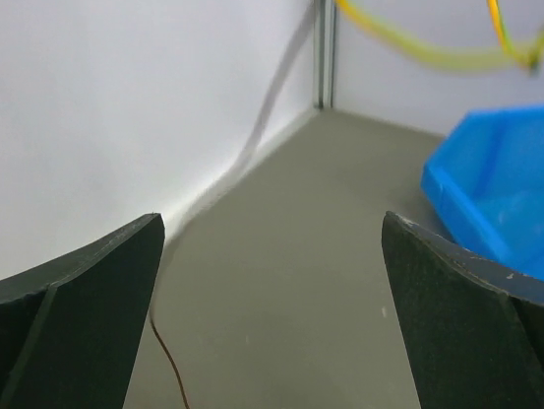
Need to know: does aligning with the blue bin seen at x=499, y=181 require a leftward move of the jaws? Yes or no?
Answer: no
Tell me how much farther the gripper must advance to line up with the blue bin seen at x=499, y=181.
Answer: Roughly 18.5 centimetres.
